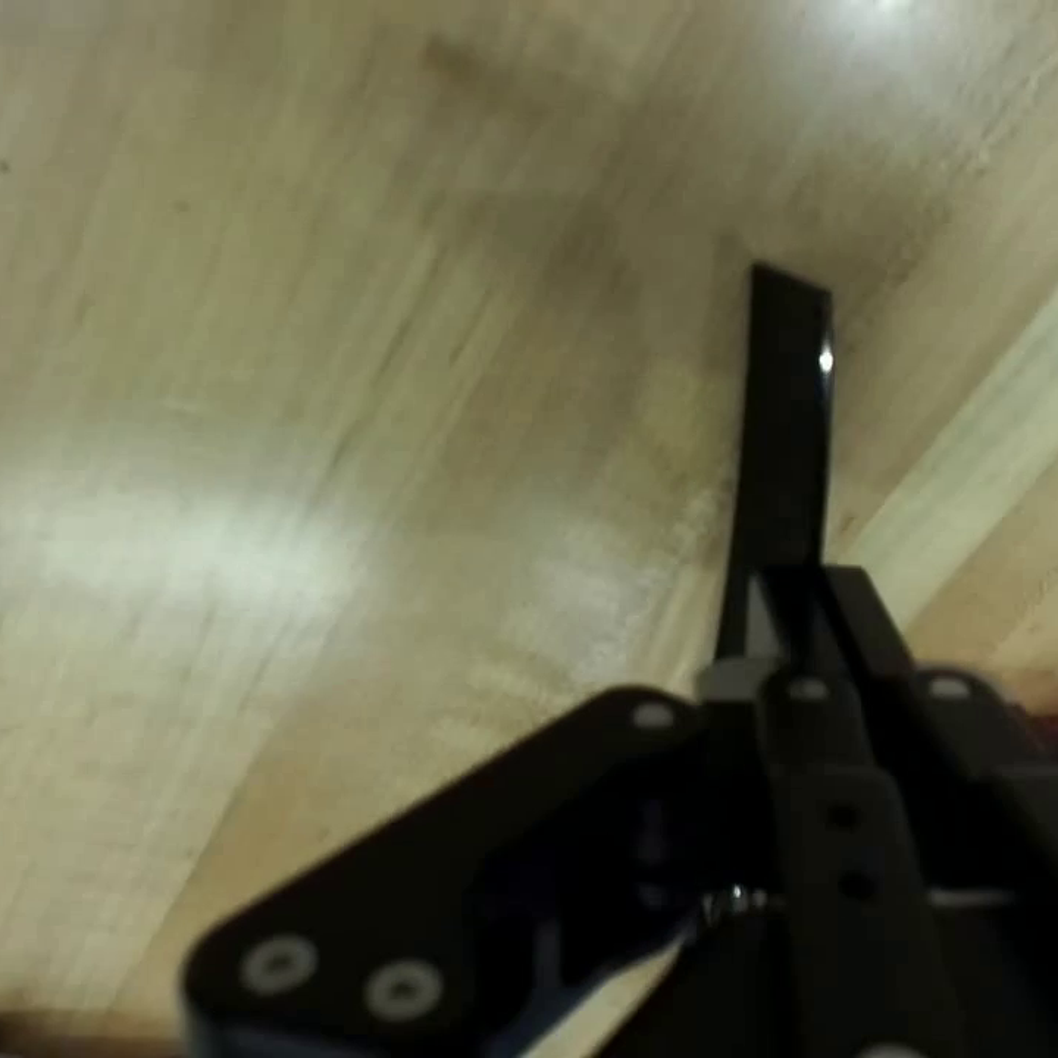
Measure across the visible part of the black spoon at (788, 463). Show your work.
Physical span ≈ 1.4 cm
Opposite edges: (739, 459), (828, 467)
Span in pixels = √((828 − 739)² + (467 − 459)²) = 89 px
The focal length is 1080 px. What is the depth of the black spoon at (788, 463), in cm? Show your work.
Distance from the camera = focal length × physical span ÷ span in pixels = 1080 × 1.4 ÷ 89 = 17.0 cm
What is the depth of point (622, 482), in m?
0.17
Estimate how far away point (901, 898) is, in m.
0.09
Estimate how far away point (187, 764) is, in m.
0.18
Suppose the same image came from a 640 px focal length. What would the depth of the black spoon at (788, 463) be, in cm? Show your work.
Distance from the camera = focal length × physical span ÷ span in pixels = 640 × 1.4 ÷ 89 = 10.1 cm
